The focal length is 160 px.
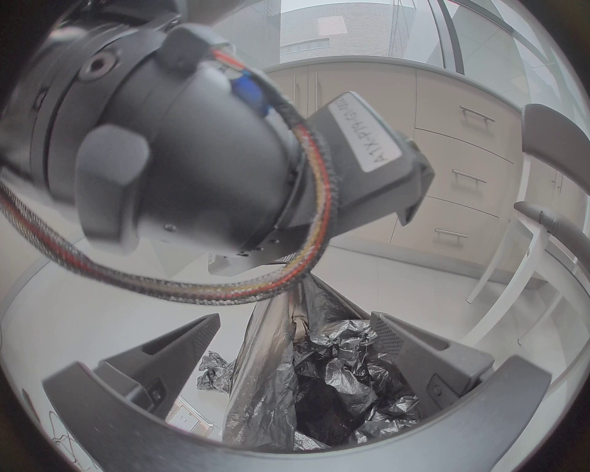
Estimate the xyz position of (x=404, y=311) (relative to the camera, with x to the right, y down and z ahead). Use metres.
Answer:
(0.374, 0.252, 0.438)

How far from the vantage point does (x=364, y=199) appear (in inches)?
1.66

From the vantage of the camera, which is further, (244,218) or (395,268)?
(395,268)

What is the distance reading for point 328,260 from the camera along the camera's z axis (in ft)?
2.270

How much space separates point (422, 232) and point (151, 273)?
119.0 centimetres

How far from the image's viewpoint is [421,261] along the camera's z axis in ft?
2.031

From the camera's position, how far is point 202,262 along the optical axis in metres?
0.667

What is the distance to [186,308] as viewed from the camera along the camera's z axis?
0.444 metres

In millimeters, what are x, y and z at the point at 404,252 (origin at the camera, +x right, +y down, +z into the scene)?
(502, 68, 632)

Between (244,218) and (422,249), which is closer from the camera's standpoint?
(244,218)

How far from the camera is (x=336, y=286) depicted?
56.2 centimetres

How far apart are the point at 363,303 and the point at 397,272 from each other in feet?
0.846

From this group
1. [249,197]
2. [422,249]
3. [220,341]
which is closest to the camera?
[249,197]

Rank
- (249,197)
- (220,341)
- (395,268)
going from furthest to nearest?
1. (395,268)
2. (220,341)
3. (249,197)

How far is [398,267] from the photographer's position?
0.633 meters

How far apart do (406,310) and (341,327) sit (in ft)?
1.466

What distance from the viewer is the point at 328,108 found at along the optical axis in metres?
0.056

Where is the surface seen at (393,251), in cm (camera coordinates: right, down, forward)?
(45.8, 6.4, 65.6)

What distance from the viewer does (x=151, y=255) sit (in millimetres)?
517

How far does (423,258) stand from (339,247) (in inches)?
16.21

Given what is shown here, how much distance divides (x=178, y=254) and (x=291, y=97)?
0.781m

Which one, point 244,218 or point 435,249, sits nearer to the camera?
point 244,218

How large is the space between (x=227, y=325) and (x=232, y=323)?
17 mm
